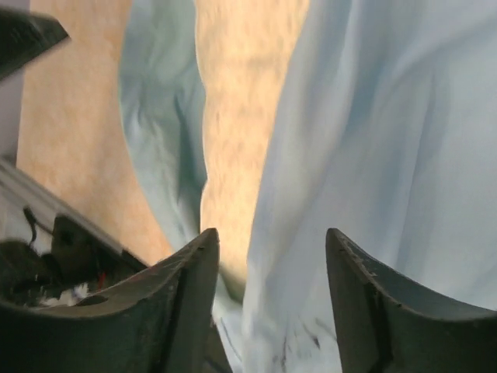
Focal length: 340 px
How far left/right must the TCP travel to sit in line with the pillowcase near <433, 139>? Right by 3.8in.
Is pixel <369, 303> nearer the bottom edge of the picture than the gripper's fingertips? Yes.
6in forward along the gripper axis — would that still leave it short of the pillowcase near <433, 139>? No.
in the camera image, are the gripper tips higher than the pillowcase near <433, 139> No.
